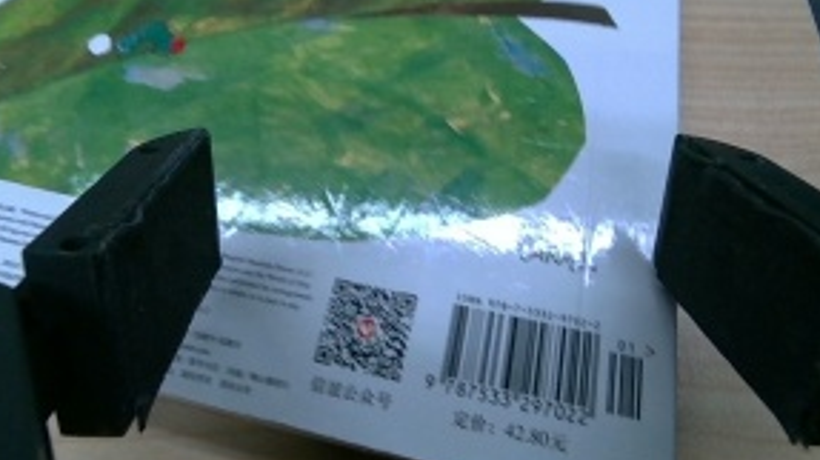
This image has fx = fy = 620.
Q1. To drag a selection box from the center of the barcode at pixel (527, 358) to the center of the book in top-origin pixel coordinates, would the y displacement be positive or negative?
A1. negative

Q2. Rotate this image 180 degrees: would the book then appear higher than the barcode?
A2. no

